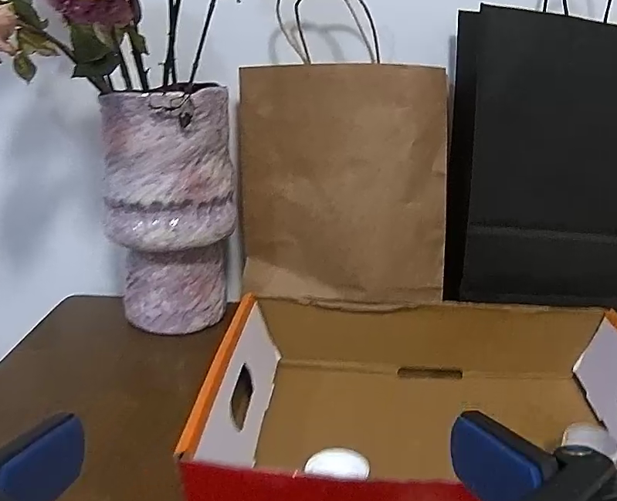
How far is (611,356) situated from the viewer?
0.441 metres

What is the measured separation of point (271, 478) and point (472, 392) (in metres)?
0.259

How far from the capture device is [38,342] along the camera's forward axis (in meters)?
0.533

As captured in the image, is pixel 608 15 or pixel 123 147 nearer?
pixel 123 147

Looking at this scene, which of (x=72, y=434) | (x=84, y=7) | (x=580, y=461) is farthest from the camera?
(x=84, y=7)

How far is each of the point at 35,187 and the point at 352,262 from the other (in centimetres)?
39.3

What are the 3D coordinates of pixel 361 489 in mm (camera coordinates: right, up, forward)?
(28, -120, 274)

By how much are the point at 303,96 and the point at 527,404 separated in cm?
35.1

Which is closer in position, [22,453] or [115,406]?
[22,453]

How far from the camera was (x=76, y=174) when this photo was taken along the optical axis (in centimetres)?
63.7

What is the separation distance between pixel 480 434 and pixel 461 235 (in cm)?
42.1

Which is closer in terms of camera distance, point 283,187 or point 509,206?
point 509,206

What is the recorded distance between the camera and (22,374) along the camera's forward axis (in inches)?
18.71

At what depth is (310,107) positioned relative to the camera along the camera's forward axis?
0.548 m

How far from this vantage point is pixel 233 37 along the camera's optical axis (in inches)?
22.78

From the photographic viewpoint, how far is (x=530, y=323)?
1.581 feet

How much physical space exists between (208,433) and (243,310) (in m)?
0.152

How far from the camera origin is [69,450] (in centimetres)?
12.2

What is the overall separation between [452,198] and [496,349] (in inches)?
6.08

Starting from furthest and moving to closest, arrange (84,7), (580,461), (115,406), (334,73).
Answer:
(334,73) → (115,406) → (84,7) → (580,461)

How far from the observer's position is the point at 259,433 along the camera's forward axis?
41.2 centimetres

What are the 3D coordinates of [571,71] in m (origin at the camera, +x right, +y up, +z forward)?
(0.237, 0.162, 0.464)

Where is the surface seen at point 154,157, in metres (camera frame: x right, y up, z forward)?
(-0.135, 0.083, 0.494)
